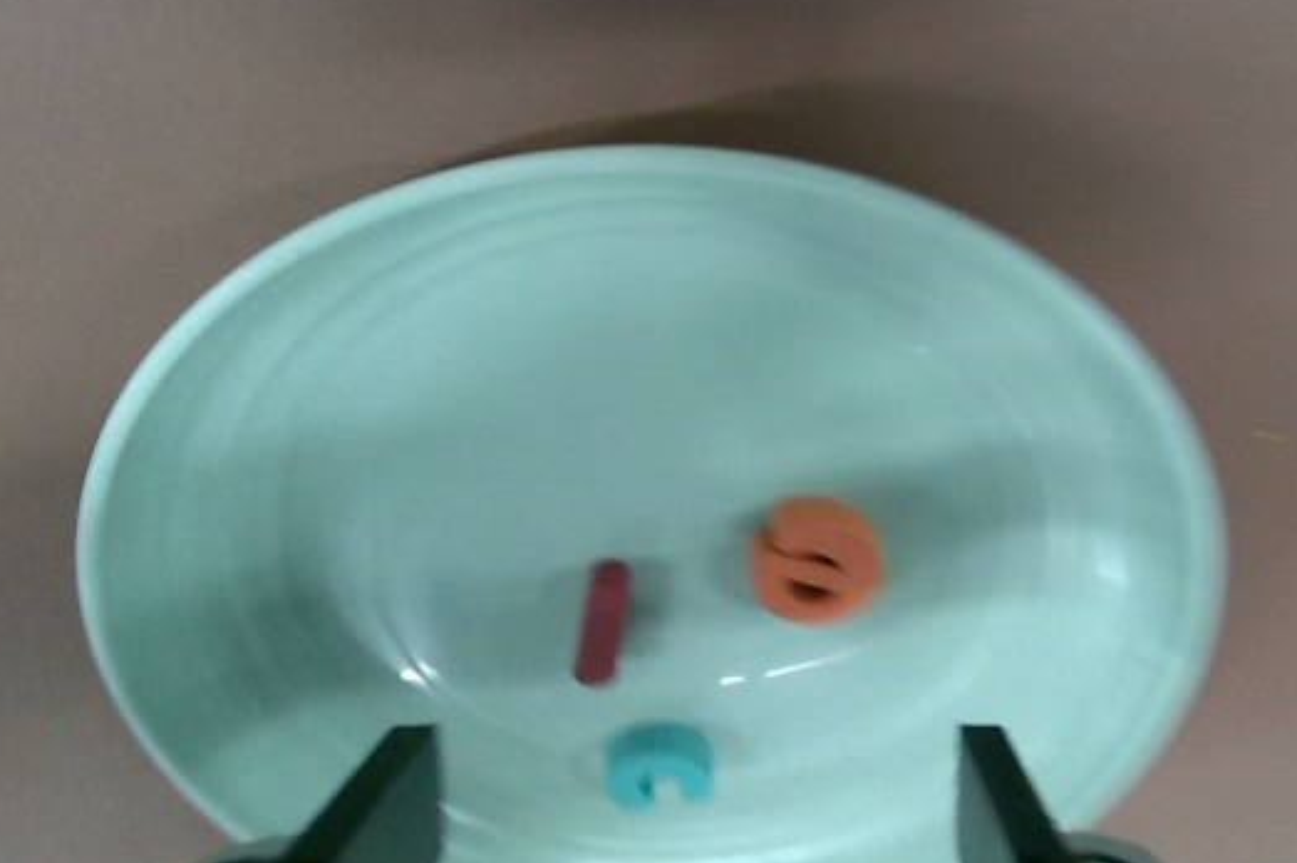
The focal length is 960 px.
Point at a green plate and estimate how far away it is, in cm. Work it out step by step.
Position in the image: (524, 368)
Edge pixels: (80, 557), (1221, 557)
Span in the image = 1221 - 80 = 1141 px
Physical span ≈ 18.9 cm
Depth = focal length · physical span / span in the image = 960 · 18.9 / 1141 = 15.9 cm
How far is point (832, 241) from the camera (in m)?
0.146
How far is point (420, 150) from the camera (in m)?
0.147
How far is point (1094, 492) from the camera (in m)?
0.173
